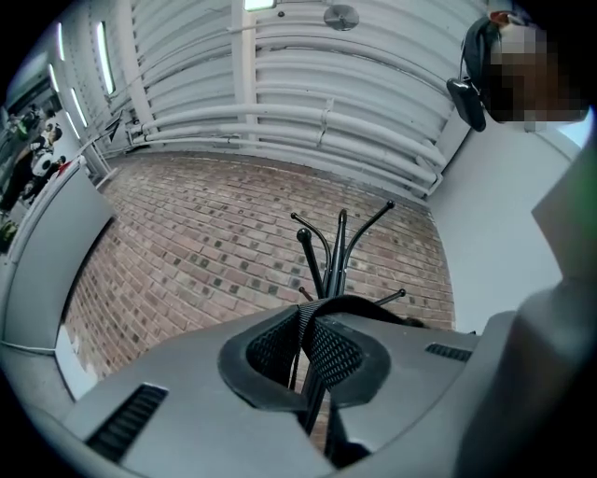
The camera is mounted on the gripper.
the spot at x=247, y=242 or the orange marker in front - Not in this picture
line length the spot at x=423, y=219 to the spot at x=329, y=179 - 880 millimeters
